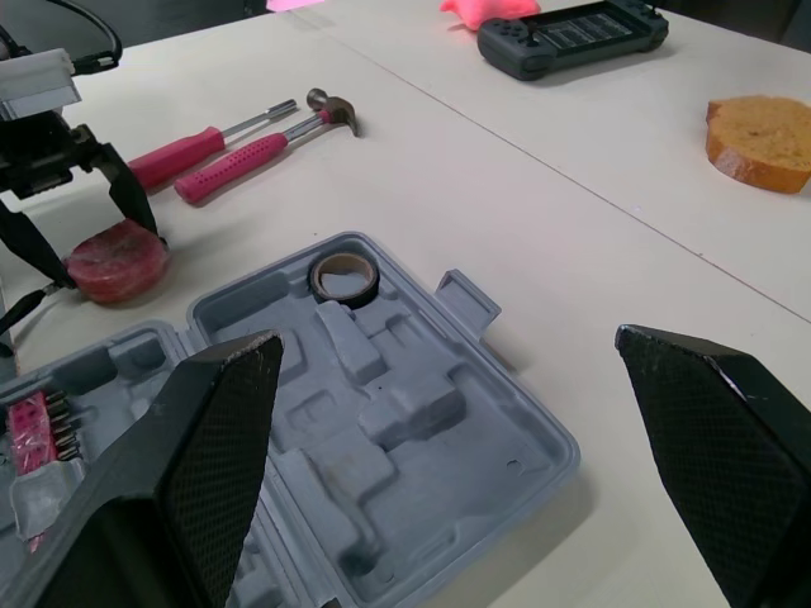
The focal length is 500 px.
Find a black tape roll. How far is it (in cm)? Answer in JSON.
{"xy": [342, 262], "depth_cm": 31.2}
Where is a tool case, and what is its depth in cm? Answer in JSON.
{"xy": [412, 452], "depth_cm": 22.9}
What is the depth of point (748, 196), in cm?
37.1
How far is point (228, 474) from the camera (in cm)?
7.2
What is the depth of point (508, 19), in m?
0.53
